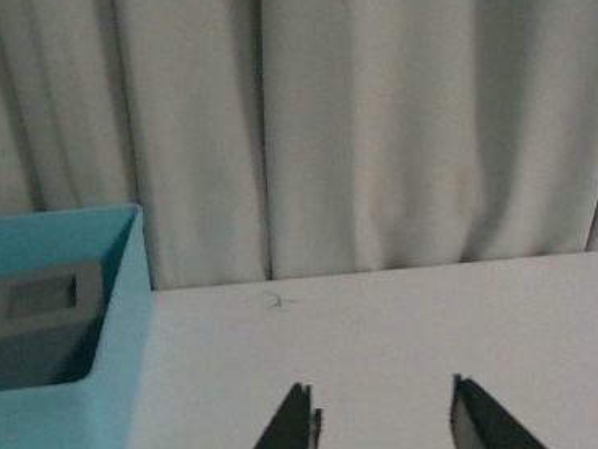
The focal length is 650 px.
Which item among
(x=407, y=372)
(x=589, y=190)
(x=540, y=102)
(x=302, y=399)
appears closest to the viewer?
(x=302, y=399)

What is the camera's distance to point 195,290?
63.2 centimetres

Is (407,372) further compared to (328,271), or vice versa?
(328,271)

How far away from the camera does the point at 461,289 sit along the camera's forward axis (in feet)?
2.014

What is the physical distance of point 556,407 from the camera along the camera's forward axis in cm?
47.7

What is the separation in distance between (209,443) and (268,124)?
0.870 ft

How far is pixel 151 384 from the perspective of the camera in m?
0.520

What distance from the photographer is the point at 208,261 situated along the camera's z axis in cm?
62.6

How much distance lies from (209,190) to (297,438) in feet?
1.687

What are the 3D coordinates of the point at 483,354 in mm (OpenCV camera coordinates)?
(154, 108, 532)

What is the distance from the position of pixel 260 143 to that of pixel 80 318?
219 millimetres

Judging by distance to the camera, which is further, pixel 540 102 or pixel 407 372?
pixel 540 102

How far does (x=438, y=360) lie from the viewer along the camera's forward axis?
529 mm

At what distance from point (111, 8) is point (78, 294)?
219 mm

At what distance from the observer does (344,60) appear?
52.5cm

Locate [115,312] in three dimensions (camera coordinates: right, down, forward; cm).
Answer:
(-12.7, 6.1, 44.7)

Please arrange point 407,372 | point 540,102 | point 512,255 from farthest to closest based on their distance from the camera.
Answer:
point 512,255, point 540,102, point 407,372

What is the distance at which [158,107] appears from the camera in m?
0.530

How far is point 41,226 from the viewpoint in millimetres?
567

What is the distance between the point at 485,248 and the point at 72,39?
425 mm

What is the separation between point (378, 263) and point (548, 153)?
0.191 meters

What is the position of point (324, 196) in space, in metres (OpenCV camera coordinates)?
(0.024, -0.025, 0.596)

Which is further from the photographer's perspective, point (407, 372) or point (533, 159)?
point (533, 159)
